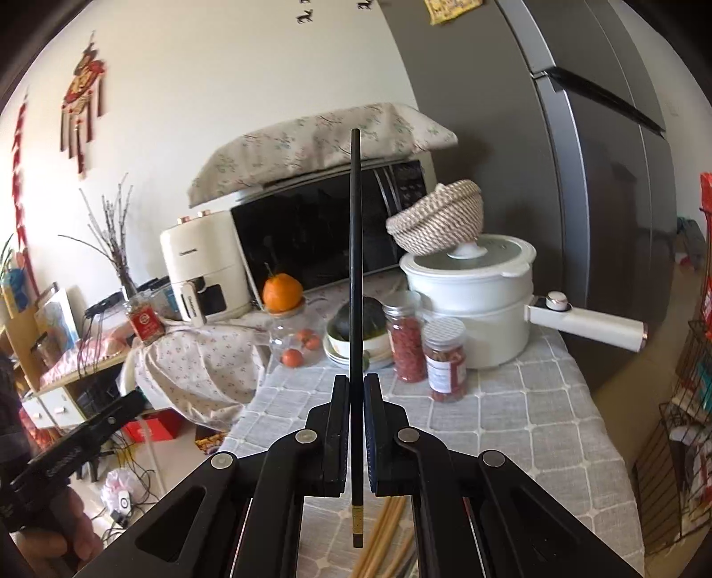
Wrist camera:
Operator: Width across the squash at (283, 291), please. [centimetres] Just the number.
Robot: 8.2
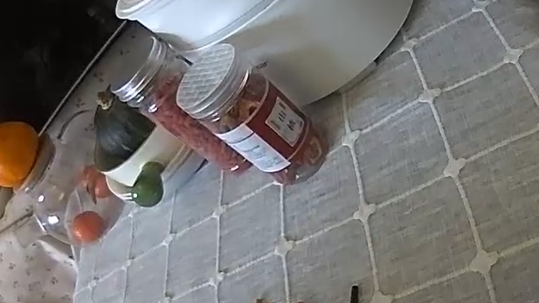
Operator: Width across the red-filled jar at (221, 91), please. [centimetres] Just the number.
Robot: 5.5
